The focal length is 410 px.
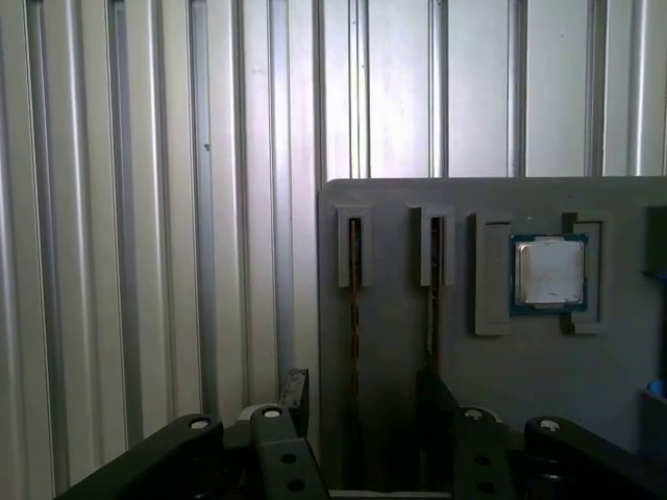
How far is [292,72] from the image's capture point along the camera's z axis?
0.666ft

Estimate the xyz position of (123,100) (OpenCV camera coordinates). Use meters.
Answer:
(-0.106, -0.077, 0.205)

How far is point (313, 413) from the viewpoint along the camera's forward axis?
0.21 meters

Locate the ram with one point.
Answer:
(354,303)

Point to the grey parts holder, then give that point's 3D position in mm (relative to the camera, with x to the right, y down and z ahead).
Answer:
(396, 343), at (31, 44, 204)

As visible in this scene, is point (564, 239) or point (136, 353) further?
point (136, 353)

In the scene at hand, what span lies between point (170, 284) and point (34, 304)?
0.235 feet

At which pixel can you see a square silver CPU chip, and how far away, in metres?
[550,273], 0.190 metres

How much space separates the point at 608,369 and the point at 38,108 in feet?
1.03

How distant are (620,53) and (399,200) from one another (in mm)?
133

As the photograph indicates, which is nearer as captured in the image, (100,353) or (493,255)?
(493,255)

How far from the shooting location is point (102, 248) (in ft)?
0.68

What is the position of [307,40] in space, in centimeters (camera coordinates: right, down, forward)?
(-1.3, -10.6, 20.2)

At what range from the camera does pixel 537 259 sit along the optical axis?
189mm

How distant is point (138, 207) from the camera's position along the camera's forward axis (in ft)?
0.68

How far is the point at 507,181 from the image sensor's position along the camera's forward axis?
0.652ft

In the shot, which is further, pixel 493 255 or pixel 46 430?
pixel 46 430

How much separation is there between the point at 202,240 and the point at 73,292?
7.3 centimetres

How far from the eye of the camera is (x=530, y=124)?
204 mm

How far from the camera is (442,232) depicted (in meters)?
0.18
